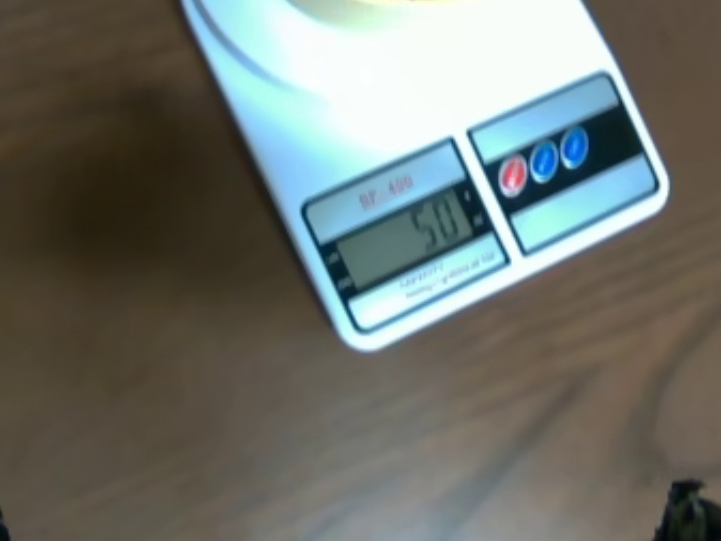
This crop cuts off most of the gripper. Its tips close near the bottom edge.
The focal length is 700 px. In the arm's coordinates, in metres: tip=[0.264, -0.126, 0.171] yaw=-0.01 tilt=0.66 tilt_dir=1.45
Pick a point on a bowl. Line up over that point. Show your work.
Bowl: at (354, 9)
Spot straight below the gripper: (296, 468)
Offset right in the picture ~ 0.015 m
Offset up in the picture ~ 0.148 m
Picture right, in the arm's axes = (cos(yaw), sin(yaw)) = (cos(-0.01), sin(-0.01)) = (1.000, -0.010)
Picture up, in the arm's axes = (-sin(yaw), cos(yaw)) = (0.010, 1.000)
Move = offset right * picture right + offset up * picture up = 0.015 * (1.000, -0.010) + 0.148 * (0.010, 1.000) = (0.016, 0.148) m
New position = tip + move = (0.264, -0.126) + (0.016, 0.148) = (0.280, 0.022) m
Distance to move = sqrt(0.016**2 + 0.148**2) = 0.149 m
Lined up before the move (within 0.02 m)? 0.149 >= 0.02, so no
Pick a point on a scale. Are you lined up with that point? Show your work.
Scale: at (443, 129)
Spot straight below the gripper: (296, 468)
Offset right in the picture ~ 0.055 m
Offset up in the picture ~ 0.132 m
Picture right, in the arm's axes = (cos(yaw), sin(yaw)) = (cos(-0.01), sin(-0.01)) = (1.000, -0.010)
Picture up, in the arm's axes = (-sin(yaw), cos(yaw)) = (0.010, 1.000)
Move = offset right * picture right + offset up * picture up = 0.055 * (1.000, -0.010) + 0.132 * (0.010, 1.000) = (0.056, 0.131) m
New position = tip + move = (0.264, -0.126) + (0.056, 0.131) = (0.320, 0.005) m
Distance to move = sqrt(0.056**2 + 0.131**2) = 0.142 m
Lined up (within 0.02 m)? 0.142 >= 0.02, so no
